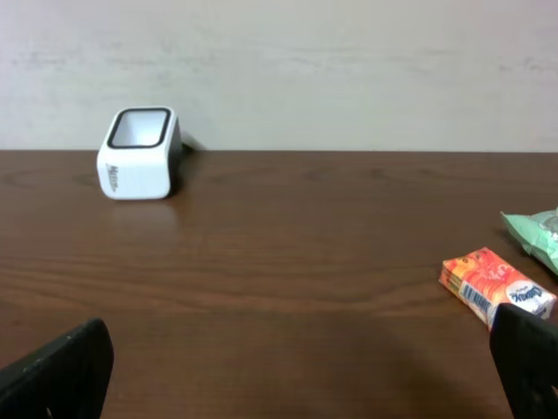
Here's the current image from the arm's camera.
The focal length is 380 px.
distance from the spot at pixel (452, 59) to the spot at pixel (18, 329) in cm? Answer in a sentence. The 3D distance between the spot at pixel (452, 59) and the spot at pixel (18, 329) comes to 59.3 centimeters.
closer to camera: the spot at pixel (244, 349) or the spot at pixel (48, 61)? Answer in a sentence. Between the spot at pixel (244, 349) and the spot at pixel (48, 61), the lens is nearest to the spot at pixel (244, 349).
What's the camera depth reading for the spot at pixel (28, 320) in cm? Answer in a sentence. Looking through the camera, the spot at pixel (28, 320) is about 32.1 centimeters away.
